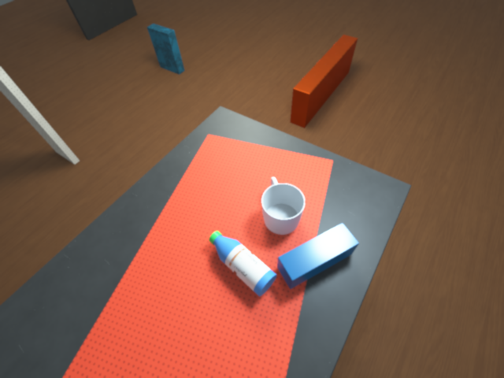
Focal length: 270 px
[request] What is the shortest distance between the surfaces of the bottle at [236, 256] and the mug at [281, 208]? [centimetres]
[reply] 7.6
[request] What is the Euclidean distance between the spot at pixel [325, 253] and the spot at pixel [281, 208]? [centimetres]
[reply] 17.2
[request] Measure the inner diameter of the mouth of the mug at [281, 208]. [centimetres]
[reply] 9.1
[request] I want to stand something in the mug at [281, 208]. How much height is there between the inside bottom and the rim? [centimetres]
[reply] 7.9
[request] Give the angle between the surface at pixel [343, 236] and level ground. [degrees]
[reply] 0
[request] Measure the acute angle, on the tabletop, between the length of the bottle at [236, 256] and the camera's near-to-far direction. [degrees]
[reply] 43
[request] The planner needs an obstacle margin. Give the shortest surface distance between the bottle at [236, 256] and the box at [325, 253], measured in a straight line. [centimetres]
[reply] 1.5
